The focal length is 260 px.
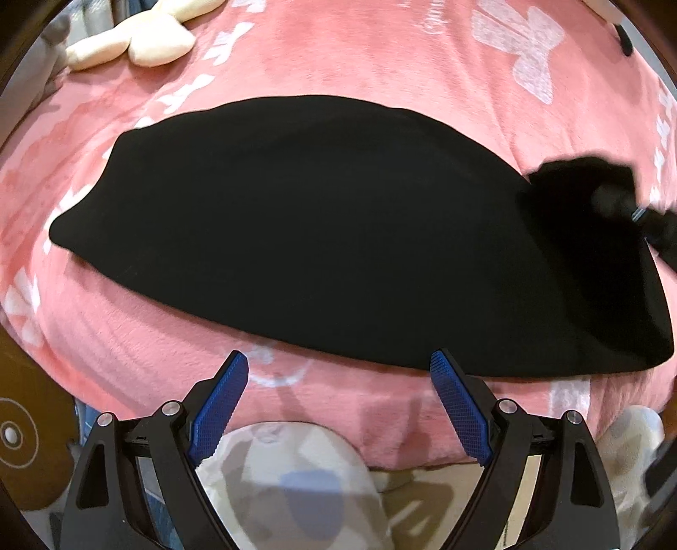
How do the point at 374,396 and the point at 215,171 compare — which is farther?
the point at 215,171

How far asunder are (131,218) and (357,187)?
172 mm

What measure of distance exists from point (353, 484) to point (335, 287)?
0.367ft

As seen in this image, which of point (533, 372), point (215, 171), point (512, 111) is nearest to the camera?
point (533, 372)

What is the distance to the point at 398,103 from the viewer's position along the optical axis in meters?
0.298

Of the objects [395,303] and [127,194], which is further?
[127,194]

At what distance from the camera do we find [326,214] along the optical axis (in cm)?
15.3

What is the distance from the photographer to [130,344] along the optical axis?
14.5cm

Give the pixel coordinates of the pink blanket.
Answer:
(381, 55)

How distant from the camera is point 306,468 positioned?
113mm

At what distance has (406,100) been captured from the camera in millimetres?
304

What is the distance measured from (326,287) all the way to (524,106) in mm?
522

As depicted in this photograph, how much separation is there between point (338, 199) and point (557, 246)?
18.1 cm

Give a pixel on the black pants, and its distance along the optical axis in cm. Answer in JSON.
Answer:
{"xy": [322, 228], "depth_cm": 15.0}

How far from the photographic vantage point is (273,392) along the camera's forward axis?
0.465 feet

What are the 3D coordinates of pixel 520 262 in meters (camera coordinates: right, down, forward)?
(0.123, -0.015, 0.149)

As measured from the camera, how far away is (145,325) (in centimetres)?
14.6

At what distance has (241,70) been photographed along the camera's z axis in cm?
31.8

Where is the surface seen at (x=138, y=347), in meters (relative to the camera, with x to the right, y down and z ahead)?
(-0.146, 0.046, 0.145)
